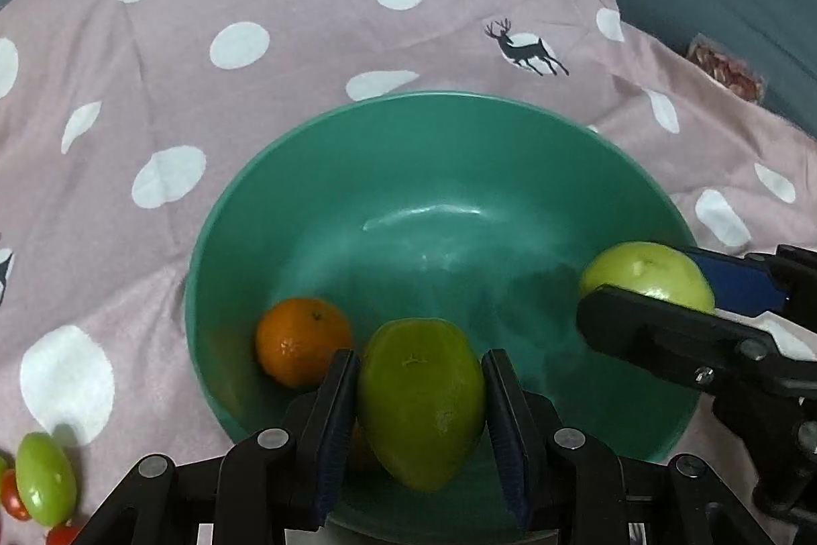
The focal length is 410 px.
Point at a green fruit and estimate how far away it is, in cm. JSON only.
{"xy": [420, 380], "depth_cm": 9.8}
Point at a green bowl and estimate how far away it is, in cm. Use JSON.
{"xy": [468, 211], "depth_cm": 24.5}
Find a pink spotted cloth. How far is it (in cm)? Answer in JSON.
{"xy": [84, 123], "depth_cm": 30.6}
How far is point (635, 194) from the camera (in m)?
0.180
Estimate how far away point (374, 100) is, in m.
0.202
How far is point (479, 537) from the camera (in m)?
0.087
